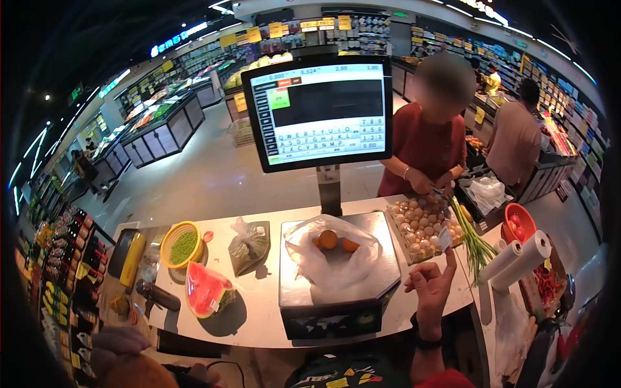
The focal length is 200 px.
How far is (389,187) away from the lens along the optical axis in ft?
3.292

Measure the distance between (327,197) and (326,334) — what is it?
446 mm

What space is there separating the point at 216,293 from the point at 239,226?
245 millimetres

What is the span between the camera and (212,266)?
29.36 inches

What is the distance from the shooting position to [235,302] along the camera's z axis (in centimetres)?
61.5

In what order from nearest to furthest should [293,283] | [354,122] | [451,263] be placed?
[451,263] < [354,122] < [293,283]

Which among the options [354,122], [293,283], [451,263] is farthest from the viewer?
[293,283]

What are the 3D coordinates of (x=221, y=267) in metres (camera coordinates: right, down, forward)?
(-0.389, 0.294, 0.744)

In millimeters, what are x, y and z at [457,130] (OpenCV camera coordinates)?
(648, -307, 690)

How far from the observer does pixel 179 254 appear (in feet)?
2.468

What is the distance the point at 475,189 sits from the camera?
80.7cm

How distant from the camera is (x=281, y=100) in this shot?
0.416 meters

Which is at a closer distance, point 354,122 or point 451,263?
point 451,263

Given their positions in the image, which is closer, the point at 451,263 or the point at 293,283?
the point at 451,263

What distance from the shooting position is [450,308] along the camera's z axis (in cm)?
51.1

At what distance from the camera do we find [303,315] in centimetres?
48.9

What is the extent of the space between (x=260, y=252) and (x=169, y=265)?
47.8 cm

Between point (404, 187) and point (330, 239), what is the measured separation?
552 mm

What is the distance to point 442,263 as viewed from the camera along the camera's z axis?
0.642 m

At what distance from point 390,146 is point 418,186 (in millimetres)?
338

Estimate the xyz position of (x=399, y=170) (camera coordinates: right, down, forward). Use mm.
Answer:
(373, -120, 800)

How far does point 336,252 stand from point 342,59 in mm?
508
